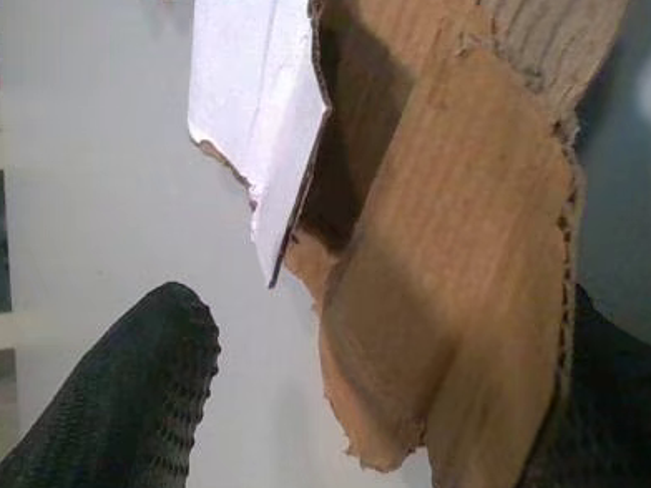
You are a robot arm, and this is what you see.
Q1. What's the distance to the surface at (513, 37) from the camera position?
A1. 76 mm.

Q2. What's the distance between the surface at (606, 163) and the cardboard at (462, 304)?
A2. 24 mm.

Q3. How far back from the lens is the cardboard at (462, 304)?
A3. 85 mm.

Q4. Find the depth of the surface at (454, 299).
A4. 86 mm.

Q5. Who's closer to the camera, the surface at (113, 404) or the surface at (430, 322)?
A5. The surface at (113, 404).

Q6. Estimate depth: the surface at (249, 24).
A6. 132 mm.

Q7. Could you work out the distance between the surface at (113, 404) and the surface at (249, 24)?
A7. 87 mm.

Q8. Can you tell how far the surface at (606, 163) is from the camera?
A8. 83 mm.

